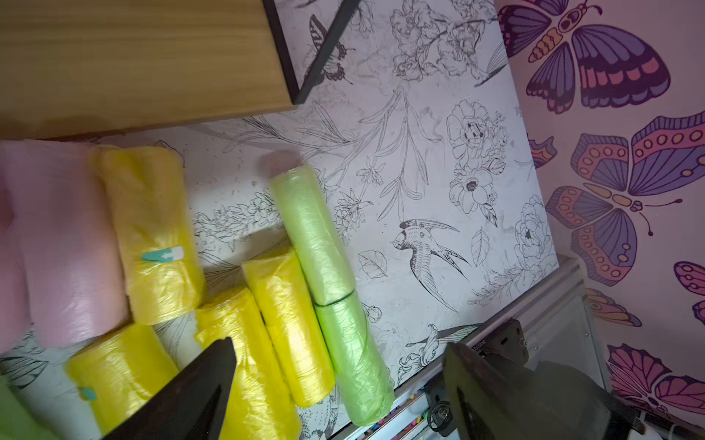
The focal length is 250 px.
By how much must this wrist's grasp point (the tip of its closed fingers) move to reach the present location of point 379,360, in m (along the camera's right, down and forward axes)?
(0.042, 0.100, 0.178)

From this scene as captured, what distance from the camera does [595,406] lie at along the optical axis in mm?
244

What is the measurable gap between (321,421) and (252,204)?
0.814ft

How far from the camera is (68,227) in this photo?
181mm

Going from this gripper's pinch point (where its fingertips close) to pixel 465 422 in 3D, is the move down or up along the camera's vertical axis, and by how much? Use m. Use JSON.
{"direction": "down", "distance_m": 0.019}

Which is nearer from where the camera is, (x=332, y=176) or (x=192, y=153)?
(x=192, y=153)

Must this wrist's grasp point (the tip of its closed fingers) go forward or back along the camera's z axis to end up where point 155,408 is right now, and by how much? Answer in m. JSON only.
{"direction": "back", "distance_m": 0.034}

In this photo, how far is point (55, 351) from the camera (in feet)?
0.678

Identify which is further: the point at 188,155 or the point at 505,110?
the point at 505,110

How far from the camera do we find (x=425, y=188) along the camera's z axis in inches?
14.22

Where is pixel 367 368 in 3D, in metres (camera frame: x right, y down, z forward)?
(0.028, 0.153, 0.263)

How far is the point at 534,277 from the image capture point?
0.443 metres

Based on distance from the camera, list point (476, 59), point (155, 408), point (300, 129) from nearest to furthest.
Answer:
point (155, 408) → point (300, 129) → point (476, 59)

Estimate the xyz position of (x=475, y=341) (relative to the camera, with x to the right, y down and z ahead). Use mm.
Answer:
(204, 180, 375)

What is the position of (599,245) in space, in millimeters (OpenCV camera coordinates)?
(475, 51, 452)

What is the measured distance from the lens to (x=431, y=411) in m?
0.330

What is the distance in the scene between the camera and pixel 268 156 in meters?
0.279

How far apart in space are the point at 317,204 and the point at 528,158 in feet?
1.404

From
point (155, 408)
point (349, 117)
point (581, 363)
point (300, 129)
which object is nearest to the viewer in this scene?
point (155, 408)

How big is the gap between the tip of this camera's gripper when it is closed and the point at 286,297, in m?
0.151

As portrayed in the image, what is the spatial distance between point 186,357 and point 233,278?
7.9 cm

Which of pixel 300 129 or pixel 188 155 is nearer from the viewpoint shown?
pixel 188 155

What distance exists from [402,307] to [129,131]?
1.162ft

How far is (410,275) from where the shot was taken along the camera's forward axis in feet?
1.128

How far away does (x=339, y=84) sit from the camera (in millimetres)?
319

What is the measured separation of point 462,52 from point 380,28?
0.513 feet

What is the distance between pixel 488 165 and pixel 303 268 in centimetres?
35.2
